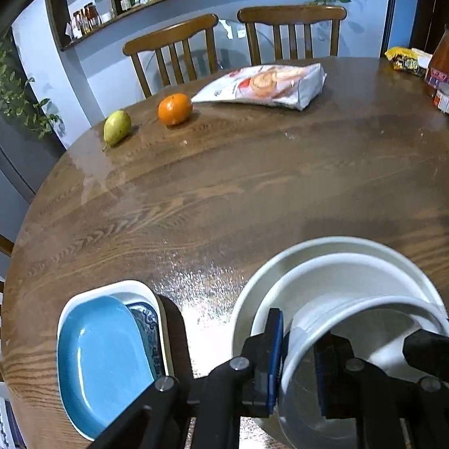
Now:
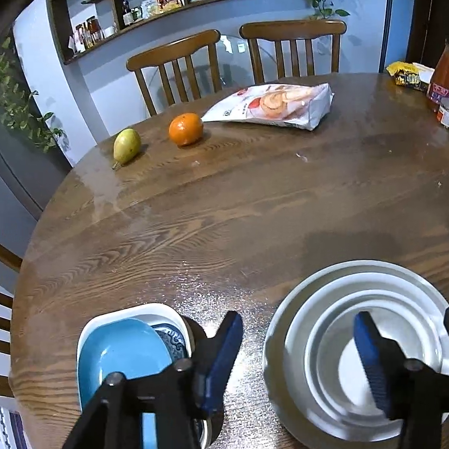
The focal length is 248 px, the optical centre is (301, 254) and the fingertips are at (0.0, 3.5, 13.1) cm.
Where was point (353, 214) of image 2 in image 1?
[339, 192]
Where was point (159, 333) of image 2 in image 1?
[133, 312]
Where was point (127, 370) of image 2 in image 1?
[105, 349]
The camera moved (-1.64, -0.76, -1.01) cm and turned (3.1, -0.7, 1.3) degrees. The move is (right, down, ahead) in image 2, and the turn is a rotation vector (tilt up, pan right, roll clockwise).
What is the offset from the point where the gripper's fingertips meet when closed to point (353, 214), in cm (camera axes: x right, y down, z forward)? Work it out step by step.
In image 1: (339, 192)
Lens distortion: small
Without the rotation = (339, 192) rotated by (-3.1, 0.7, -1.3) degrees = (340, 205)
Disparity in x = 340 - 353 = -13 px
Pixels from centre = 340 - 301 = 39 px
Depth = (focal length × move right - pixels from centre × move ahead) / disparity = (248 × (-1.64) - 39 × (-1.01)) / (-13) = (-406.72 - (-39.39)) / (-13) = -367.33 / (-13) = 28.3 cm
Right of the camera ≈ 6.1 cm
Down from the camera ≈ -4.7 cm
Offset = (right, down, depth) - fingertips = (6.1, -4.7, 28.3) - (0.0, 3.5, 13.1) = (6.1, -8.2, 15.2) cm
Between the fingers? no
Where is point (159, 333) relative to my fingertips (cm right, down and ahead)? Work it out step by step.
In image 1: (133, 312)
Lens distortion: too large to triangulate
Depth by eye ≈ 19.5 cm
Right of the camera ≈ -13.3 cm
Down from the camera ≈ 7.4 cm
Offset = (right, down, depth) - fingertips = (-13.3, 7.4, 19.5) - (0.0, 3.5, 13.1) = (-13.3, 3.9, 6.4) cm
Between the fingers? no
